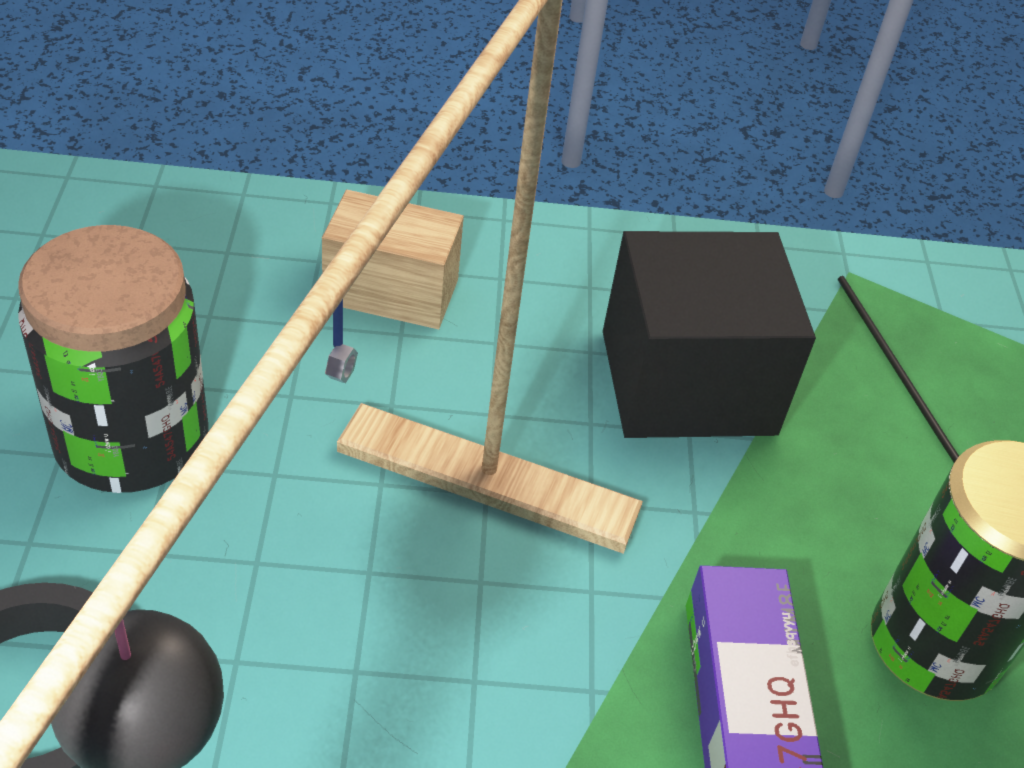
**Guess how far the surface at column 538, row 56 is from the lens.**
488 millimetres.

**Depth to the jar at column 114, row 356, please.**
584 millimetres.

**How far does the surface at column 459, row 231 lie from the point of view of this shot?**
747 millimetres.

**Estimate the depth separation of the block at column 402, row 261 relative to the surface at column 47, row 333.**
146 millimetres.

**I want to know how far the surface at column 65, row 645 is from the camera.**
262 millimetres.

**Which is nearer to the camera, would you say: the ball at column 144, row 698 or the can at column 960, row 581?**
The ball.

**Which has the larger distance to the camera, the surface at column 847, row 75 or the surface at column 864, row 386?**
The surface at column 847, row 75.

